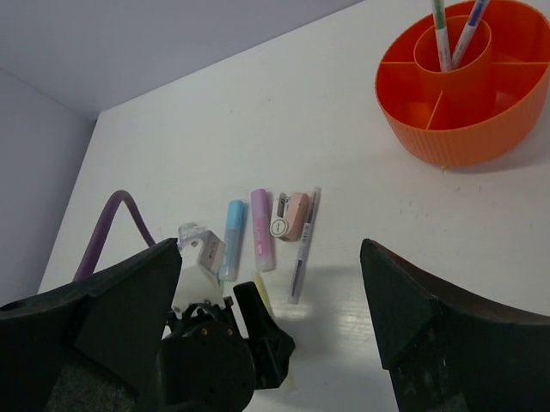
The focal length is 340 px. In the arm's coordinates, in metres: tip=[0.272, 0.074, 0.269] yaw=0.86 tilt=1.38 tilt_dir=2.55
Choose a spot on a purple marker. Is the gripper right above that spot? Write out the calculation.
Purple marker: pixel (259, 196)
Where the gripper would land: (408, 318)
Error right in the image ≈ -0.173 m
Error up in the image ≈ 0.177 m
Image right, in the arm's axes = (cos(yaw), sin(yaw)) = (cos(0.86), sin(0.86)) = (0.652, 0.758)
Image up, in the arm's axes = (-sin(yaw), cos(yaw)) = (-0.758, 0.652)
Move = error right × image right + error up × image up = -0.173 × (0.652, 0.758) + 0.177 × (-0.758, 0.652) = (-0.247, -0.016) m
New position = tip + move = (0.272, 0.074) + (-0.247, -0.016) = (0.025, 0.058) m
Distance to move = √((-0.247)² + (-0.016)²) = 0.248 m
Lined up (within 0.02 m)? 0.248 ≥ 0.02, so no
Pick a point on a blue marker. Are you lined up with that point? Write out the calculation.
Blue marker: pixel (235, 209)
Where the gripper would land: (408, 318)
Error right in the image ≈ -0.214 m
Error up in the image ≈ 0.166 m
Image right, in the arm's axes = (cos(yaw), sin(yaw)) = (cos(0.86), sin(0.86)) = (0.652, 0.758)
Image up, in the arm's axes = (-sin(yaw), cos(yaw)) = (-0.758, 0.652)
Move = error right × image right + error up × image up = -0.214 × (0.652, 0.758) + 0.166 × (-0.758, 0.652) = (-0.265, -0.054) m
New position = tip + move = (0.272, 0.074) + (-0.265, -0.054) = (0.007, 0.020) m
Distance to move = √((-0.265)² + (-0.054)²) = 0.270 m
Lined up (within 0.02 m)? 0.270 ≥ 0.02, so no
